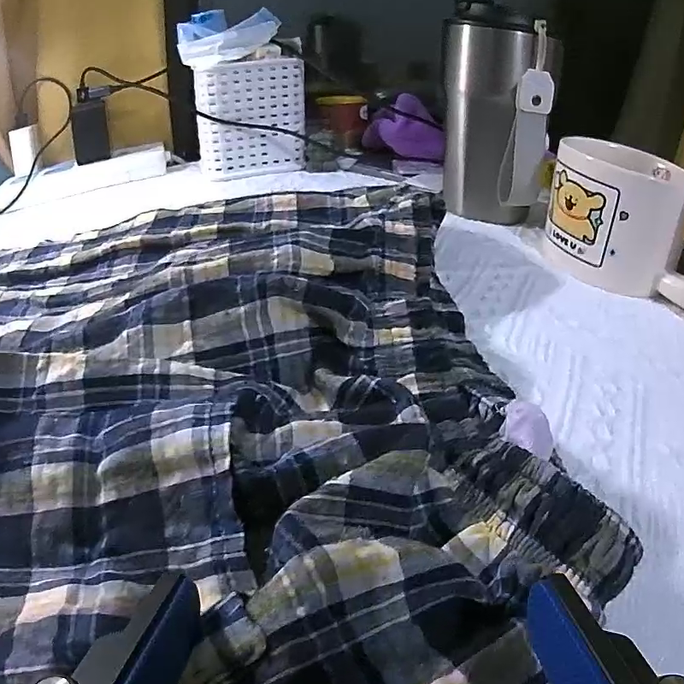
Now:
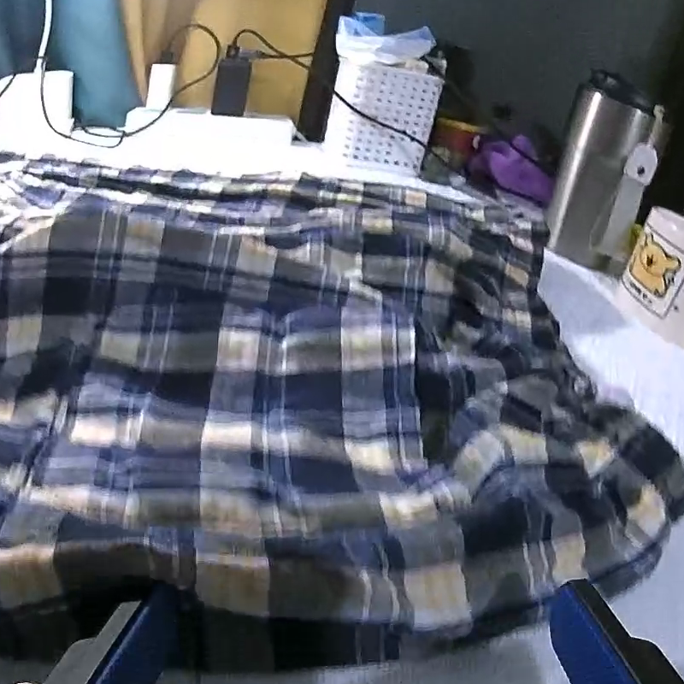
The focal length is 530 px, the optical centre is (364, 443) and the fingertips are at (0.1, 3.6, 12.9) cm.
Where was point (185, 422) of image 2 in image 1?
[9, 593]
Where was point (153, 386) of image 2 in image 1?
out of view
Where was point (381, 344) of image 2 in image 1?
[194, 451]
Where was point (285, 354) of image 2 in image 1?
[101, 481]
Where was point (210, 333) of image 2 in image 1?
[24, 471]
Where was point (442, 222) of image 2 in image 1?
[290, 238]
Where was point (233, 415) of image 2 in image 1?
[55, 572]
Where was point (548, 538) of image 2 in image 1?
out of view
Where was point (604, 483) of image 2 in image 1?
[500, 579]
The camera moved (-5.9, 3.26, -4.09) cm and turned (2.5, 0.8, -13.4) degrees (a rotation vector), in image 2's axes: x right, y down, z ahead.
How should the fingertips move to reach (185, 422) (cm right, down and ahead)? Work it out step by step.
Same point in image 1: (9, 593)
Lens distortion: too large to triangulate
Depth ≈ 16.6 cm
Right of the camera ≈ -5.9 cm
Down from the camera ≈ -0.7 cm
From the fingertips = (right, down, depth) − fingertips = (-5.9, -0.7, 16.6) − (0.1, 3.6, 12.9) = (-6.0, -4.3, 3.7) cm
Between the fingers? no
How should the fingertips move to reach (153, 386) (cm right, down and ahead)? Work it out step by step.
Same point in image 1: out of view, so can't triangulate
Depth ≈ 17.5 cm
Right of the camera ≈ -7.4 cm
Down from the camera ≈ -2.0 cm
From the fingertips = (right, down, depth) − fingertips = (-7.4, -2.0, 17.5) − (0.1, 3.6, 12.9) = (-7.5, -5.6, 4.6) cm
Between the fingers? no
